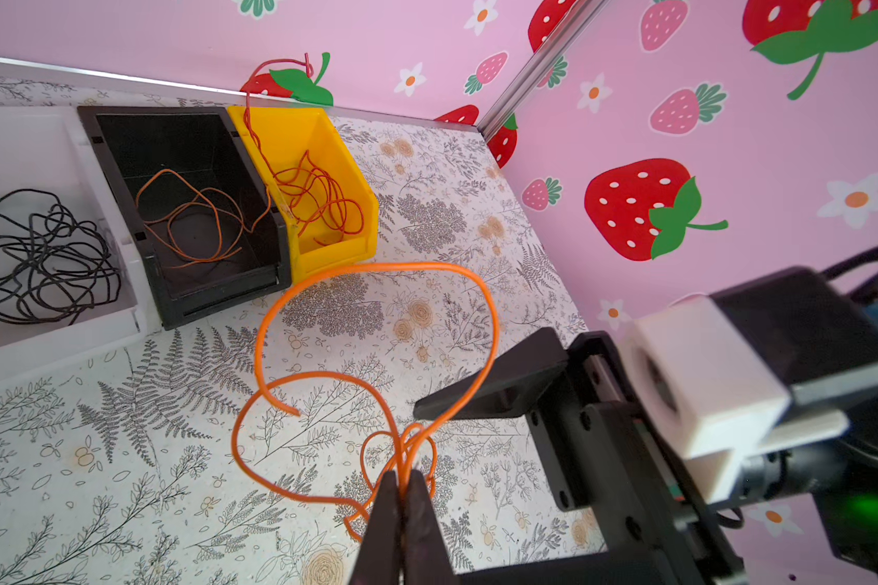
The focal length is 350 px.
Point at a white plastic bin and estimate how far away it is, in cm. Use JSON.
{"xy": [8, 149], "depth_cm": 27.5}
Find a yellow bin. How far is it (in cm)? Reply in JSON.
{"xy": [295, 129], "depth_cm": 43.2}
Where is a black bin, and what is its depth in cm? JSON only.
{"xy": [146, 140], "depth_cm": 33.6}
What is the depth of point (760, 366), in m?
0.084
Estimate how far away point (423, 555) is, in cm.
6.5
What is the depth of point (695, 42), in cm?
54.2
